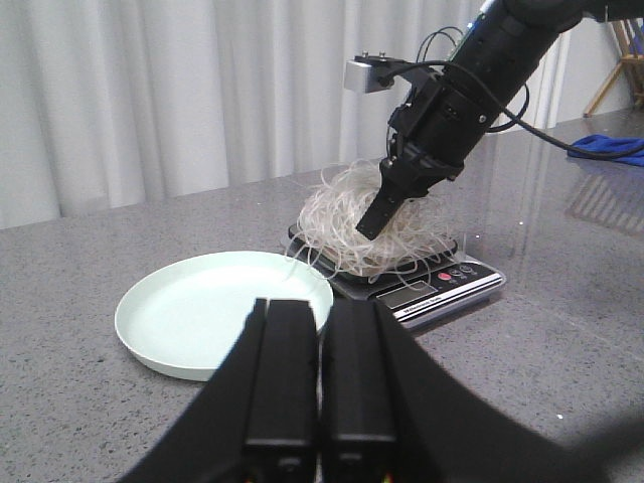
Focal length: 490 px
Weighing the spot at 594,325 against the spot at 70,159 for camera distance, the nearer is the spot at 594,325.
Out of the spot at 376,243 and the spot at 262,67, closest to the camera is the spot at 376,243.
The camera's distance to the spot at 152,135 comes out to 74 centimetres.
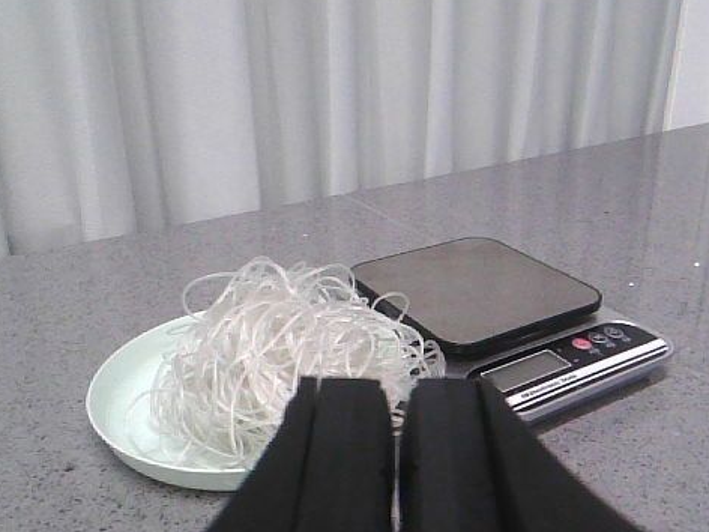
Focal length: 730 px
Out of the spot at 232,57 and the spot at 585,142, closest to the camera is the spot at 232,57.
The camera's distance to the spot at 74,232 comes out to 73 centimetres.
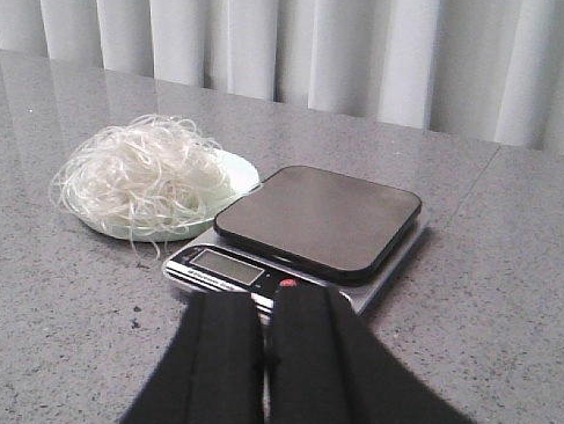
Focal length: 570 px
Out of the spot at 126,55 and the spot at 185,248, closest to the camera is the spot at 185,248.
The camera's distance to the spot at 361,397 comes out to 8 centimetres.
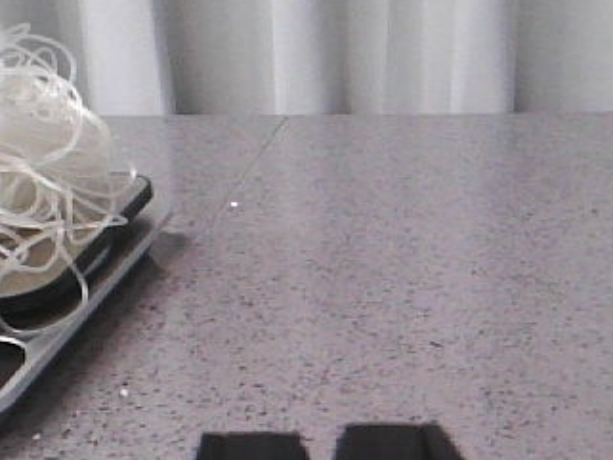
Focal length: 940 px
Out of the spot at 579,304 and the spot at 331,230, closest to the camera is the spot at 579,304.
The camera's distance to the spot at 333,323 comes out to 40 centimetres.
